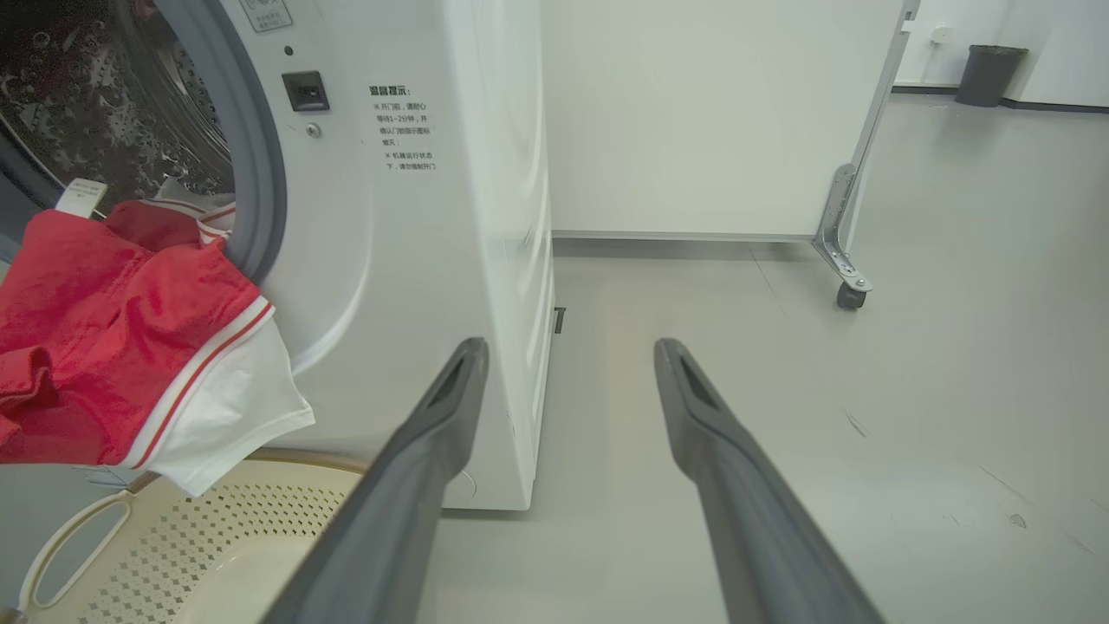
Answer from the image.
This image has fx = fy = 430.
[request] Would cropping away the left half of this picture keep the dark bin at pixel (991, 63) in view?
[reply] yes
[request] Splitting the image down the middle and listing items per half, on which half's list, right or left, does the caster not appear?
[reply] left
